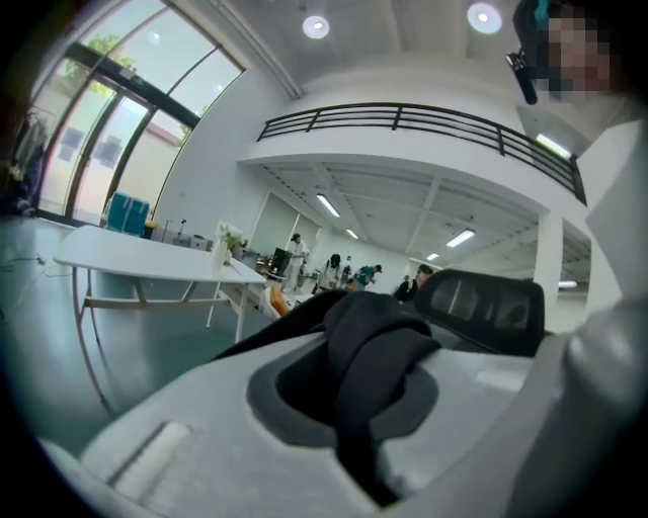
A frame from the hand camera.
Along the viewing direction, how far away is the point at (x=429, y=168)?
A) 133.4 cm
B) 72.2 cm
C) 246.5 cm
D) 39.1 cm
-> A
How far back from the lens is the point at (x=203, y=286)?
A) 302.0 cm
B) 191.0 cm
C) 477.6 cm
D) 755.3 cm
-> B
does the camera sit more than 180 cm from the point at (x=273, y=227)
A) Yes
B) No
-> A
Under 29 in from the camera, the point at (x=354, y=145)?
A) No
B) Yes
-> A
